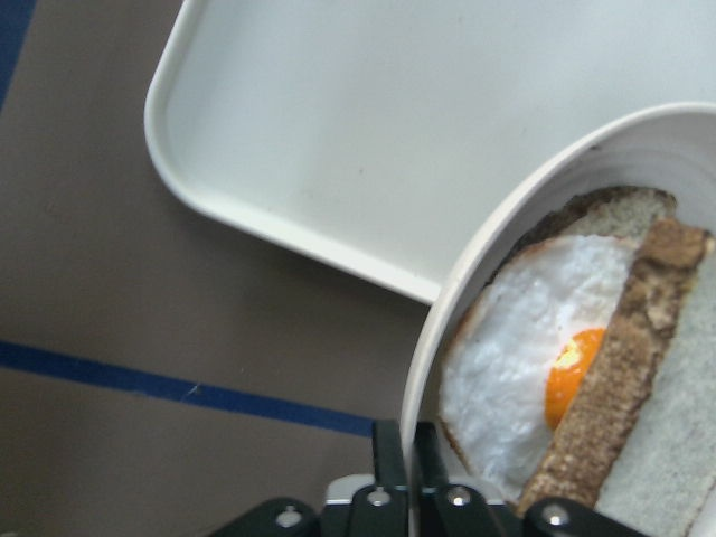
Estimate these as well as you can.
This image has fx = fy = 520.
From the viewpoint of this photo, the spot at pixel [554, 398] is 160 mm away.
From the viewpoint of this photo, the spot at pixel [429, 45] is 219 mm away.
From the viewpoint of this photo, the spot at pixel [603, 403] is 156 mm away.
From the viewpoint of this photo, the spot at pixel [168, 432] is 218 mm away.
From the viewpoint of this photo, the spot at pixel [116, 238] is 194 mm away.
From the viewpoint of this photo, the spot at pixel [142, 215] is 195 mm away.
